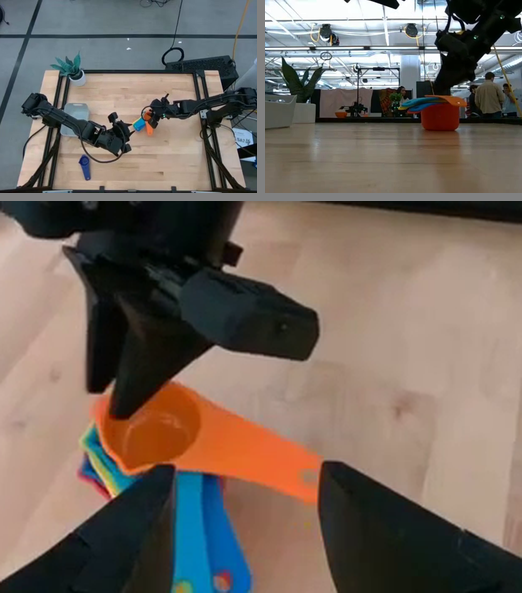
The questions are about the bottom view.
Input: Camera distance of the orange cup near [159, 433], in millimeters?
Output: 311 mm
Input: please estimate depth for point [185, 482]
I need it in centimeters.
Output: 28.4 cm
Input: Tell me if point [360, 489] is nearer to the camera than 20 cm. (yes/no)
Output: yes
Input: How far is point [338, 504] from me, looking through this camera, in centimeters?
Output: 9.5 cm
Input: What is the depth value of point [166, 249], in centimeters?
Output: 23.9 cm
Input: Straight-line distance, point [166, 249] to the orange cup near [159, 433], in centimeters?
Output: 11.4 cm
